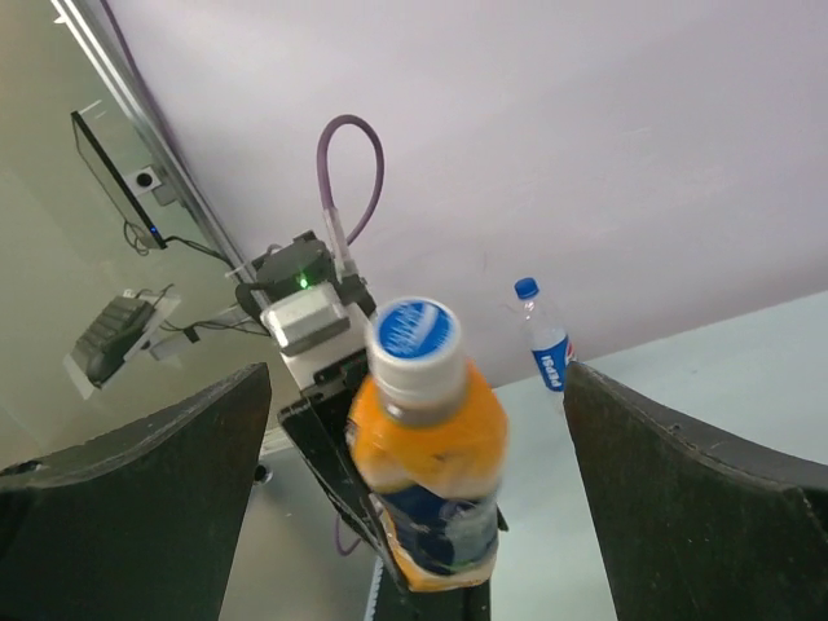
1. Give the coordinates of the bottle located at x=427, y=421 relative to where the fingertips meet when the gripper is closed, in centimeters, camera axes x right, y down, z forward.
0.4, 2.1, 3.0
